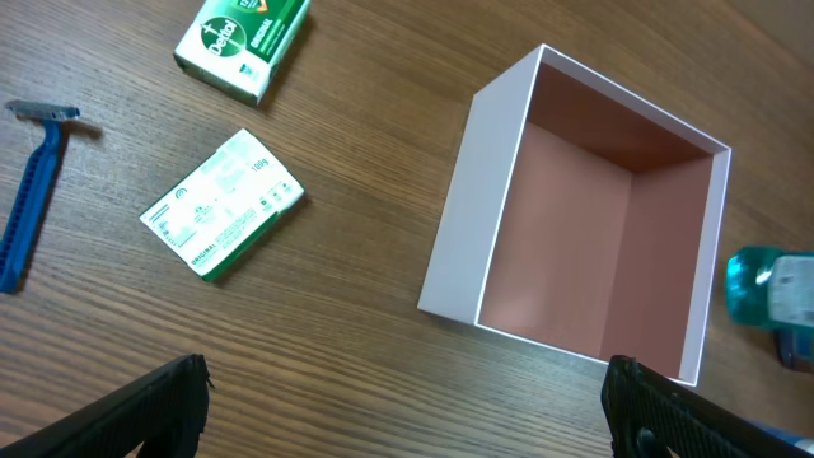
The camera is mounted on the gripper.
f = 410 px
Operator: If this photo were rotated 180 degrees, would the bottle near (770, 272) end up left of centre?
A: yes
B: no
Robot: A
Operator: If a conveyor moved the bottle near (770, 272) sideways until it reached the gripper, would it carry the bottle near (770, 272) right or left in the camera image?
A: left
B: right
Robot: A
